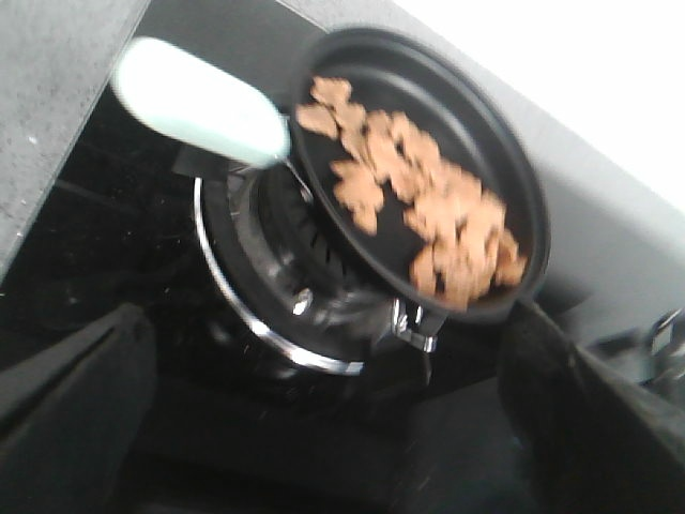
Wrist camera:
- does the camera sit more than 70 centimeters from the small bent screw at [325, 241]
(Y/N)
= small bent screw not visible
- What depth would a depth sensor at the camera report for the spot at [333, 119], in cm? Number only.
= 27.6
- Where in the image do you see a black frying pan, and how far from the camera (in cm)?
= [503, 162], 32.2 centimeters
